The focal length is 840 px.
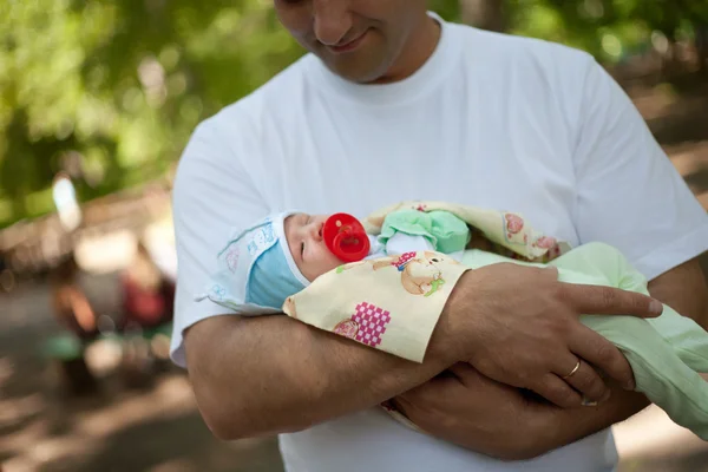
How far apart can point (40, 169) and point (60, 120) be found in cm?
70

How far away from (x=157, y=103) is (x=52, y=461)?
322cm

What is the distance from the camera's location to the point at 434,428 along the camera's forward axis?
5.99 feet

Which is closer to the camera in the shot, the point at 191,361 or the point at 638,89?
the point at 191,361

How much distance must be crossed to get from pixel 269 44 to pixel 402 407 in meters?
5.29

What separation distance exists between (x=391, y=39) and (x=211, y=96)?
480 centimetres

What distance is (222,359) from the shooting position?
6.04 ft

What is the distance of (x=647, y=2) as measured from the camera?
16.9 ft

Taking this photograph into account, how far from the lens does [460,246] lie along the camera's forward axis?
6.68 ft

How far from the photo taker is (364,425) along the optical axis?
193 cm

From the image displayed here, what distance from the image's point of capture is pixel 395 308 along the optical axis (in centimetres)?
172

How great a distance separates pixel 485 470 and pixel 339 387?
0.42 meters

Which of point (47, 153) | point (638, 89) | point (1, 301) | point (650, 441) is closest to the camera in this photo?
point (650, 441)

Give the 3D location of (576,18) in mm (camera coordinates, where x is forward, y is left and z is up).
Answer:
(5844, -1554, 1521)

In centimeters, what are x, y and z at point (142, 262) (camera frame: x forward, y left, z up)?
(809, 205, -26)

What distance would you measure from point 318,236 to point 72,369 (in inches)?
280

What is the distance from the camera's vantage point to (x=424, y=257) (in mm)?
1796

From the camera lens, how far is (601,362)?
176 cm

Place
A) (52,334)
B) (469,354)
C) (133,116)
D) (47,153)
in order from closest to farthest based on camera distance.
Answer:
(469,354) → (133,116) → (47,153) → (52,334)

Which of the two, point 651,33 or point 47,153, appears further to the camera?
point 47,153

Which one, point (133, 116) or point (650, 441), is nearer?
point (650, 441)

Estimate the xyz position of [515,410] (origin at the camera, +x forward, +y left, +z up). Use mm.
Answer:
(1789, -344, -372)

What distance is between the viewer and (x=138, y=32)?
6.19 m
